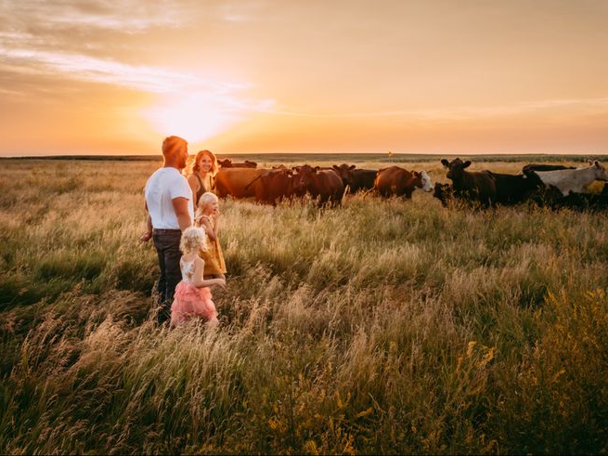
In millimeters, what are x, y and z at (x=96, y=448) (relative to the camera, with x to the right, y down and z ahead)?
(-1311, 1388, 2443)

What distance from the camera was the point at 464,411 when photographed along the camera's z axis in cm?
269

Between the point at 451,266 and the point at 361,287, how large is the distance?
1803mm

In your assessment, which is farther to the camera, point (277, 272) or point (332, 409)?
point (277, 272)

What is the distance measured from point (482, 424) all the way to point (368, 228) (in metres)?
7.30

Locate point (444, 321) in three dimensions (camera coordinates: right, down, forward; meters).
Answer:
(1.49, 1.00, 4.10)

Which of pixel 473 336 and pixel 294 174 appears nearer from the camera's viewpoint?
pixel 473 336

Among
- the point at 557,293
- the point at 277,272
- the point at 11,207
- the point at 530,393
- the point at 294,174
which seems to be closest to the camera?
the point at 530,393

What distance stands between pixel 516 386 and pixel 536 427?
451 millimetres

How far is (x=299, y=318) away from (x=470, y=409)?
6.57 ft

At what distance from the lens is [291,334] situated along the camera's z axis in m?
3.11

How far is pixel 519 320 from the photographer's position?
416 cm

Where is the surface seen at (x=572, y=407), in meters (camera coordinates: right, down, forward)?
(1.64, 1.10, 2.36)

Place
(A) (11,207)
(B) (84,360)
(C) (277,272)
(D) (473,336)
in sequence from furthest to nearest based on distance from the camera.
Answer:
(A) (11,207) → (C) (277,272) → (D) (473,336) → (B) (84,360)

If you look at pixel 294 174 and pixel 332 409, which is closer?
pixel 332 409

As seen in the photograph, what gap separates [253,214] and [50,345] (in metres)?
8.78

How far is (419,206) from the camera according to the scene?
13944 mm

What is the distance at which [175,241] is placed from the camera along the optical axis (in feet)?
14.2

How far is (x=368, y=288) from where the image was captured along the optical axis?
17.7 feet

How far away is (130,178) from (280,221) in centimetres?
2248

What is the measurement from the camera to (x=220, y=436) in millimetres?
2509

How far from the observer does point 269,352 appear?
11.5 ft

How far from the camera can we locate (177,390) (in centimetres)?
297
